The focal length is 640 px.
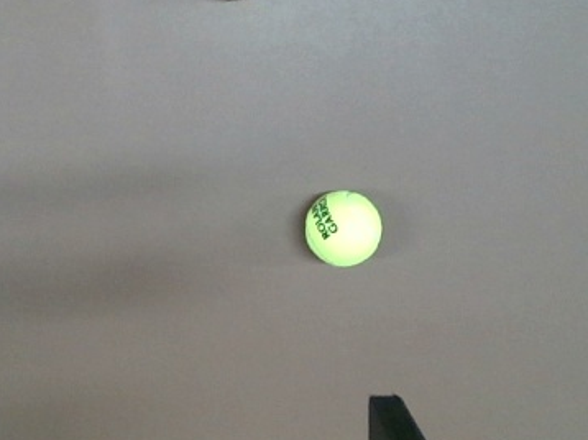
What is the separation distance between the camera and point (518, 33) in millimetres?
599

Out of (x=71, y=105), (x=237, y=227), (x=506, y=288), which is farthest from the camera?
(x=506, y=288)

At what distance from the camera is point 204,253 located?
0.613m

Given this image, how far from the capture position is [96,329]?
2.029 feet

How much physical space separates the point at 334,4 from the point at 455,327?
0.338m

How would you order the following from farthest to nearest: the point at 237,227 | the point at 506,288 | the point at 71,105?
the point at 506,288
the point at 237,227
the point at 71,105

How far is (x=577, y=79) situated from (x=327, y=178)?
0.819ft

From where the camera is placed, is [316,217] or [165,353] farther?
[165,353]

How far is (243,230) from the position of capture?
2.010ft

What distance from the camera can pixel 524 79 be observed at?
0.609 meters

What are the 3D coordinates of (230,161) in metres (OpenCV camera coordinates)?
(-0.060, -0.055, 0.596)

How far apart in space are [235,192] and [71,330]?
213mm

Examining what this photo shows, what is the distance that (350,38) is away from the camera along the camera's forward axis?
583mm

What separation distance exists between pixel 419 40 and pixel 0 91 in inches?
15.34

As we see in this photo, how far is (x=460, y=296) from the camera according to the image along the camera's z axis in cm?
65.3

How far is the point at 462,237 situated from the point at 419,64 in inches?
6.77

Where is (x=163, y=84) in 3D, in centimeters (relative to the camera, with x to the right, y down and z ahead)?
(-12.1, -12.5, 57.2)

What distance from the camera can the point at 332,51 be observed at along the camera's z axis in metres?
0.583

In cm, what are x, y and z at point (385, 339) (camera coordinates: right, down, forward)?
(8.9, 11.7, 65.5)

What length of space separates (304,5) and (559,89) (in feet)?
0.825

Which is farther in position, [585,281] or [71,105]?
[585,281]

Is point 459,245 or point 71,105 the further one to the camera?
point 459,245

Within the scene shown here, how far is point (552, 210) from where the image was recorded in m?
0.642
